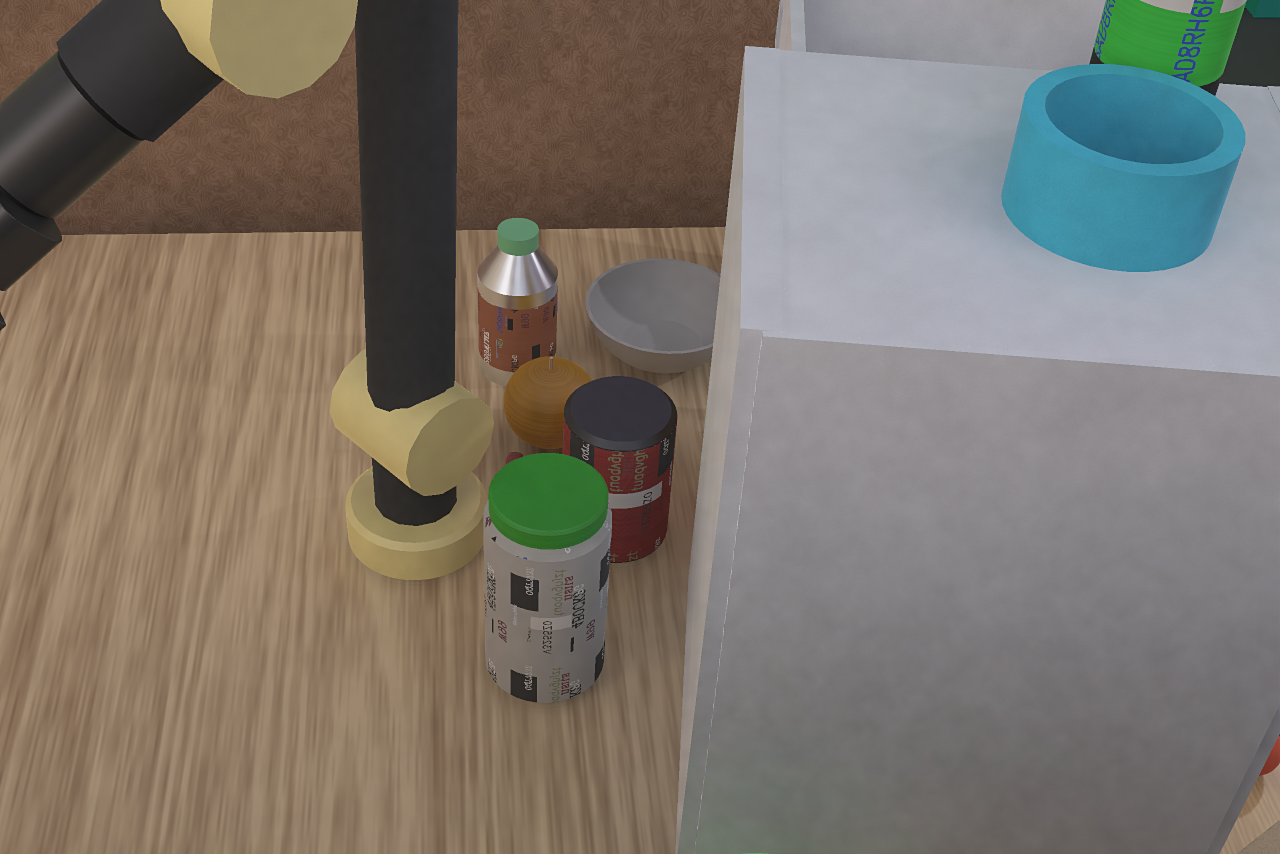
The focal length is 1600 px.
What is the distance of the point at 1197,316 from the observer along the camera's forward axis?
2.175ft

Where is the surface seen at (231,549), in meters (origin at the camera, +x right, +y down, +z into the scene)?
(-0.275, 0.082, 1.075)

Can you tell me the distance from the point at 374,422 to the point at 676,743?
0.272 m

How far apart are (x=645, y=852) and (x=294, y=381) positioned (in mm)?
486

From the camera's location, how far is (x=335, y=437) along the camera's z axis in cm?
116.6

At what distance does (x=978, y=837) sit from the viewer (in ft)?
2.775

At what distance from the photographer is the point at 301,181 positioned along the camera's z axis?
1393 mm

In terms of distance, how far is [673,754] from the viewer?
966mm

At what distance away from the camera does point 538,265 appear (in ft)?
3.829

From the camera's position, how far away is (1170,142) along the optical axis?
725mm

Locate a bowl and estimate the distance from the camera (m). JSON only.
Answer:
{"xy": [656, 313], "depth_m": 1.286}

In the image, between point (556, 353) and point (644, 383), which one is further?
point (556, 353)

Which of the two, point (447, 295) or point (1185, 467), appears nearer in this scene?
point (1185, 467)

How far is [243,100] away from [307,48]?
0.718 m

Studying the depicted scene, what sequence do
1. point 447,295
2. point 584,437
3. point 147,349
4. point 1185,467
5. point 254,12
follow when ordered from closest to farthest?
point 254,12, point 1185,467, point 447,295, point 584,437, point 147,349

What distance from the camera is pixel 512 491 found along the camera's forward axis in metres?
0.915

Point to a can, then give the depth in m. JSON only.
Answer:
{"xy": [626, 456], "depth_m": 1.016}

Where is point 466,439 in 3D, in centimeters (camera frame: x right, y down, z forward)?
(-11.0, 0.8, 101.4)

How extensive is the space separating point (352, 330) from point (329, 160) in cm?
20.0
